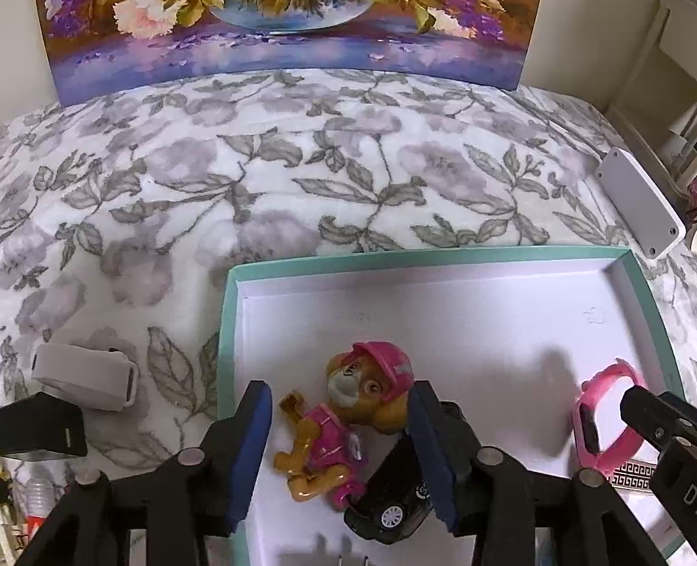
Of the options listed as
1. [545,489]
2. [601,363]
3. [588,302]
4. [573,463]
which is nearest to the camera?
[545,489]

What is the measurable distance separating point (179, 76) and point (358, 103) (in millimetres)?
215

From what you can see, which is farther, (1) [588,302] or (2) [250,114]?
(2) [250,114]

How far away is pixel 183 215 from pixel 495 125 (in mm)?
304

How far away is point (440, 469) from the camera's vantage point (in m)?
0.08

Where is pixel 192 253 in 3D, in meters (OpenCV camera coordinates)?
(-0.100, -0.019, 0.212)

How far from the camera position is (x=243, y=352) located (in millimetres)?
181

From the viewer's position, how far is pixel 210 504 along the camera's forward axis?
5.9cm

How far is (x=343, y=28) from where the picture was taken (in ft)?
1.02

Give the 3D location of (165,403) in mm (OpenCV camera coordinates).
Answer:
(-98, 64, 165)

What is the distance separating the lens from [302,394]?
17.3 cm

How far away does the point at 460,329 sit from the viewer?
0.20m

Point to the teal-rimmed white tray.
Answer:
[649,309]

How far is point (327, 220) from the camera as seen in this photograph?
0.757 feet

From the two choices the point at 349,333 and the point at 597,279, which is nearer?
the point at 349,333

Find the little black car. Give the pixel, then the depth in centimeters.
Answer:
(391, 503), 12.2 centimeters

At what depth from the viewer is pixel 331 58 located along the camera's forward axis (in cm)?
33.8

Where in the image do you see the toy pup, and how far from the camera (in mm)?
(339,422), 144 mm

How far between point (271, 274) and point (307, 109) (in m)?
0.19

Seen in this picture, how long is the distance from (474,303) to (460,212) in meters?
0.08
